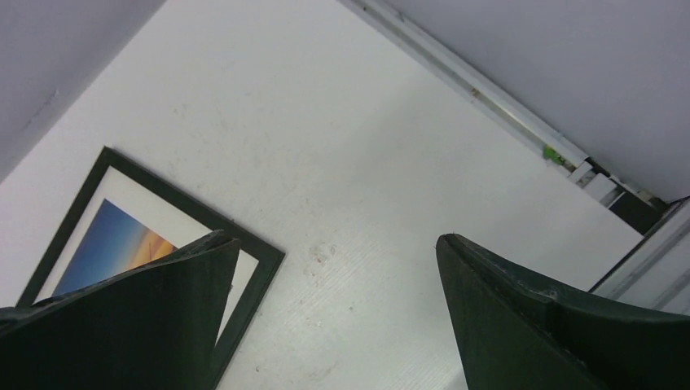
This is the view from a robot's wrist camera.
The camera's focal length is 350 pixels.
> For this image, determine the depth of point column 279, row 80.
Estimated at 488 mm.
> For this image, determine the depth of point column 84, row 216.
Estimated at 530 mm.
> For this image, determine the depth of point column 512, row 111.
Estimated at 412 mm.
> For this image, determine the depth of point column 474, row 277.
Estimated at 110 mm.
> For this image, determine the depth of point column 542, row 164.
Estimated at 383 mm.
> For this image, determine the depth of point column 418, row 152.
Estimated at 421 mm.
